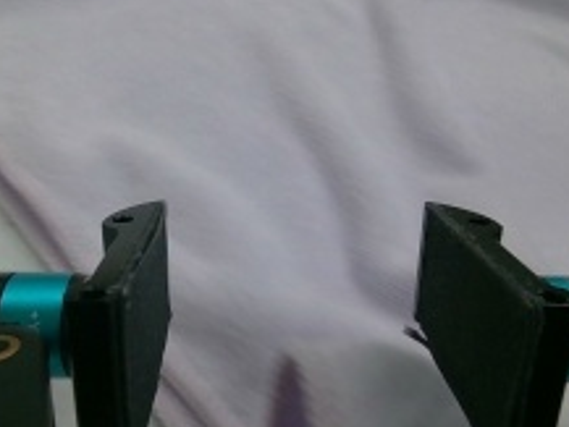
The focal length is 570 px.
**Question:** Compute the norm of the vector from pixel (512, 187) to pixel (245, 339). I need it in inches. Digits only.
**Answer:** 5

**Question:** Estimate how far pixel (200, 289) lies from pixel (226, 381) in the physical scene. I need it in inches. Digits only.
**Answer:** 1

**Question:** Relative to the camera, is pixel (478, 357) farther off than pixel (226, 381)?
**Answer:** no

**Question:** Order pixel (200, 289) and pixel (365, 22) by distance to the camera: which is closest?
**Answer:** pixel (200, 289)

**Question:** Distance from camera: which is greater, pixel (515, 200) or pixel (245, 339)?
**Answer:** pixel (515, 200)

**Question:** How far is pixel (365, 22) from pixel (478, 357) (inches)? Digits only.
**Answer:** 9

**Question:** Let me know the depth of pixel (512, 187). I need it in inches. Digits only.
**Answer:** 9

